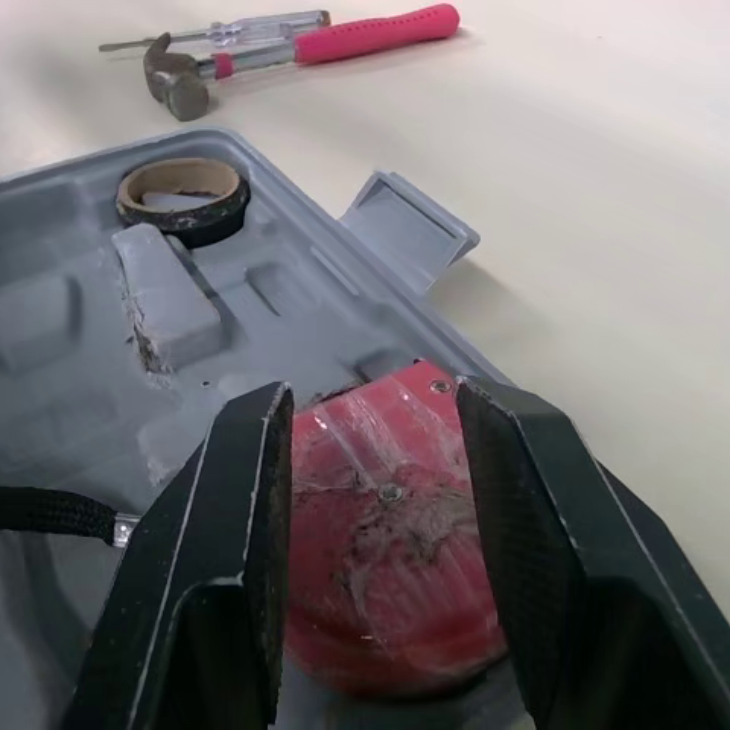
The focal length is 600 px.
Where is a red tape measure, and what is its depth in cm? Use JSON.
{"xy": [394, 563], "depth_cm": 10.4}
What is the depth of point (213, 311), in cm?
16.6
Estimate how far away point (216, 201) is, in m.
0.205
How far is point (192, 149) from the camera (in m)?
0.222
